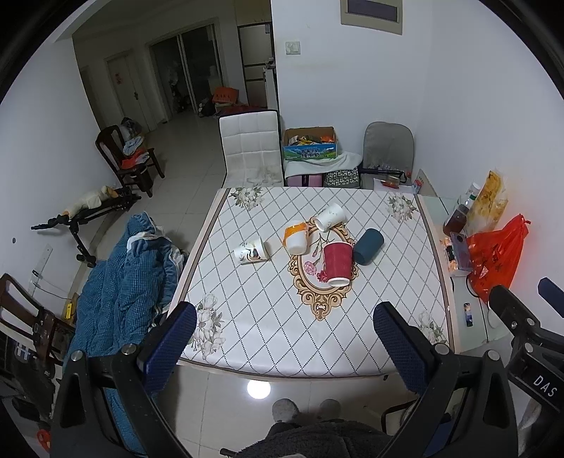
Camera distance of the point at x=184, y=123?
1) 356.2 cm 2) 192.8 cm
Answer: 1
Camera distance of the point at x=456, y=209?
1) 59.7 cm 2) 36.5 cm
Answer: 1
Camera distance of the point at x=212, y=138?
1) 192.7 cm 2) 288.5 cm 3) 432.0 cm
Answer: 2
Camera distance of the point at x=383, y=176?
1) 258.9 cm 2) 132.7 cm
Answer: 2
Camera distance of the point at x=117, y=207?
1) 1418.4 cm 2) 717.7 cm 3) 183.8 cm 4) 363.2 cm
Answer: 3
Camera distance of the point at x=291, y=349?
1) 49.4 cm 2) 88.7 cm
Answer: 1
